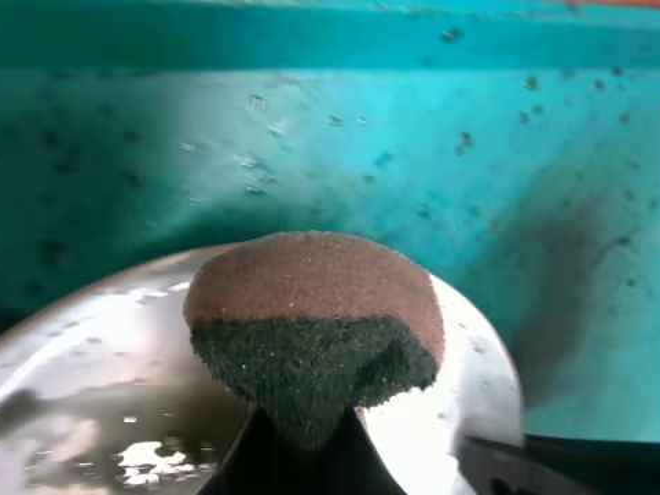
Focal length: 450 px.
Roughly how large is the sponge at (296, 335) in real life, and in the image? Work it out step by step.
Actual size ≈ 4.3 cm
Edge pixels: (218, 380), (419, 266)
Size in the image = sqrt((419 - 218)^2 + (380 - 266)^2) = 231 px
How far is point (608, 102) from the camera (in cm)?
14.9
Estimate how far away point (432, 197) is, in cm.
13.7
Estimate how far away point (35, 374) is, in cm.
9.9
